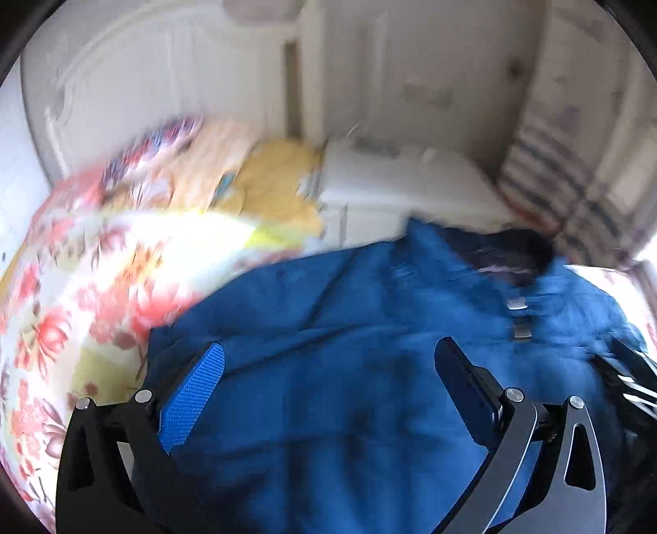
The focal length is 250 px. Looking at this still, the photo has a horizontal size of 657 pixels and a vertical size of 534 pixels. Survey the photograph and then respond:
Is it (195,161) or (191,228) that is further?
(195,161)

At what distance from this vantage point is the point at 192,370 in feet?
0.266

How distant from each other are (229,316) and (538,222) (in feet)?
2.739

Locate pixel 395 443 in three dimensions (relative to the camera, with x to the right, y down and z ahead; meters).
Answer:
(0.039, 0.102, 0.123)

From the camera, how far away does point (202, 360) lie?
0.089 meters

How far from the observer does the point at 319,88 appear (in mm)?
649

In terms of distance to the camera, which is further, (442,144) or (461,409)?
(442,144)

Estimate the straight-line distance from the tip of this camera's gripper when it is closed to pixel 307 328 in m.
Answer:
0.047

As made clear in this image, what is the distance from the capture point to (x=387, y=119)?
2.441 feet

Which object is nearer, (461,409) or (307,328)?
(461,409)

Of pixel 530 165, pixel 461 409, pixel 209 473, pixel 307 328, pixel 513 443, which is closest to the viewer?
pixel 513 443

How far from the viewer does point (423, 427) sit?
0.422ft

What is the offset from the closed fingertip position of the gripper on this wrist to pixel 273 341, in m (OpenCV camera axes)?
(-0.037, 0.010, 0.027)

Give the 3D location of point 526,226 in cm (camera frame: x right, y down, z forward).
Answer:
(59.9, -13.8, 59.5)

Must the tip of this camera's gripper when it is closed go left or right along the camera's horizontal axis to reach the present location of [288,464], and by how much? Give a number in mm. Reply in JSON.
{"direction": "left", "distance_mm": 24}

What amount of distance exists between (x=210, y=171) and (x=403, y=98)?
2.138ft

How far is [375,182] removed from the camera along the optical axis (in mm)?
611

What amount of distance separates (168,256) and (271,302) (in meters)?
0.121

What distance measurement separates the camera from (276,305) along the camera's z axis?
0.184 metres

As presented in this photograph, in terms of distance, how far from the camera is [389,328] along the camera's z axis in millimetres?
170

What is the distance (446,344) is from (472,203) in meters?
0.615

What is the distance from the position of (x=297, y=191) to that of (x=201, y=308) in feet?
1.558

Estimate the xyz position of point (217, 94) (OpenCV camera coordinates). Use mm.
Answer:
(-383, -604, 645)

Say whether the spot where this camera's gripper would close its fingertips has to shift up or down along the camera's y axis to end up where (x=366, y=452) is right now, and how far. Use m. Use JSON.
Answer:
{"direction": "down", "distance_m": 0.070}

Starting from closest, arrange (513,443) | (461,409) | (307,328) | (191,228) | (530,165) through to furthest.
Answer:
(513,443), (461,409), (307,328), (191,228), (530,165)

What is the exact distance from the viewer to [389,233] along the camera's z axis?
633 millimetres

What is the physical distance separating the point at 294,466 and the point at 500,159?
3.723ft
